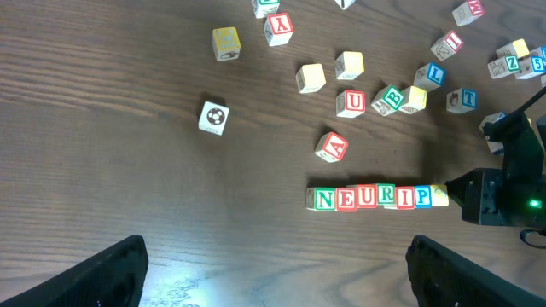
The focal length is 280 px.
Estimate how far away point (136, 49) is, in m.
0.357
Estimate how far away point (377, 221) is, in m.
0.405
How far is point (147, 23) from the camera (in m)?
0.365
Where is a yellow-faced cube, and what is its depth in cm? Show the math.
Location: (226, 43)
Edges: (213, 45), (239, 42)
Size in the image = sqrt((239 - 213)^2 + (45 - 42)^2) = 26 px
Actual size: about 3.3 cm
Distance from the camera = focal length * actual size / size in the image = 280 * 3.3 / 26 = 35.5 cm
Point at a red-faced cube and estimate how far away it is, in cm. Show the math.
Location: (351, 98)
Edges: (336, 104), (364, 104)
Size in the image = 364 - 336 = 28 px
Actual size: about 3.9 cm
Distance from the camera = focal length * actual size / size in the image = 280 * 3.9 / 28 = 39.0 cm
